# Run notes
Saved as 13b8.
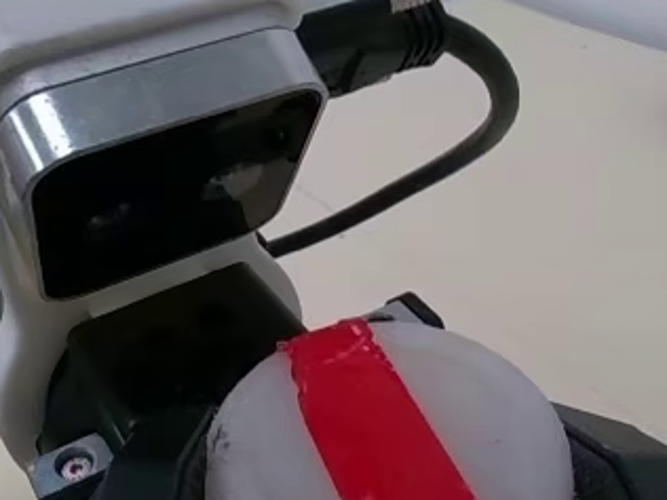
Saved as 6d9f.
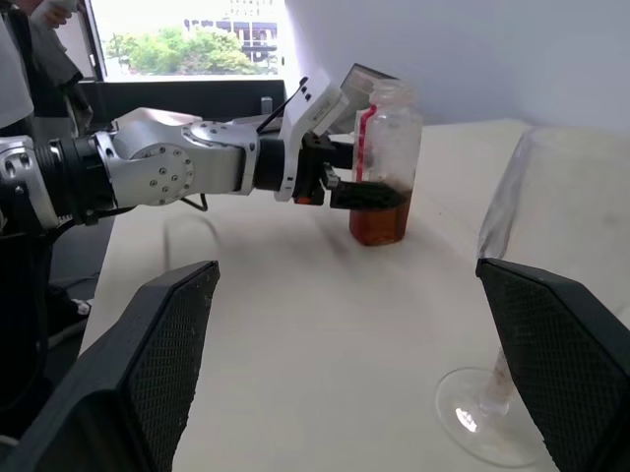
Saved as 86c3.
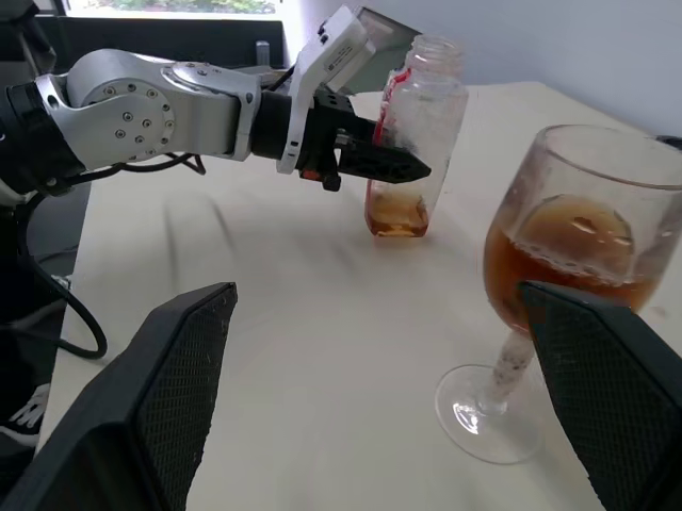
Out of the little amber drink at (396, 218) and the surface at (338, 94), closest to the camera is the surface at (338, 94).
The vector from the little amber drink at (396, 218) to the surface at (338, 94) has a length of 122 millimetres.
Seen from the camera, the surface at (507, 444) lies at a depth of 243 millimetres.
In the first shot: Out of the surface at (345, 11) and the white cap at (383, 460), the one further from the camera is the surface at (345, 11).
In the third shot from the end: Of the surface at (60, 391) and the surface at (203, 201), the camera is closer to the surface at (203, 201).
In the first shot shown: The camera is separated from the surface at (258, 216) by 146 millimetres.
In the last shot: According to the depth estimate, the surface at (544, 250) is 168 millimetres from the camera.
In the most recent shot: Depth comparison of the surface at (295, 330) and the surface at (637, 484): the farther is the surface at (295, 330).
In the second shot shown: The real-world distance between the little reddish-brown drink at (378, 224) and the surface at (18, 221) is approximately 311 millimetres.
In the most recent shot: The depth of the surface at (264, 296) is 329 millimetres.
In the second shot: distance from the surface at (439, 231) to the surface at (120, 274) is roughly 333 millimetres
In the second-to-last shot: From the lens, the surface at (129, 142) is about 306 millimetres away.
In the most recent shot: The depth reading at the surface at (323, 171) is 343 millimetres.
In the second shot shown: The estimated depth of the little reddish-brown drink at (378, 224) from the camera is 403 millimetres.
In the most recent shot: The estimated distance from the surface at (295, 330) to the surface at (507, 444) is 153 millimetres.
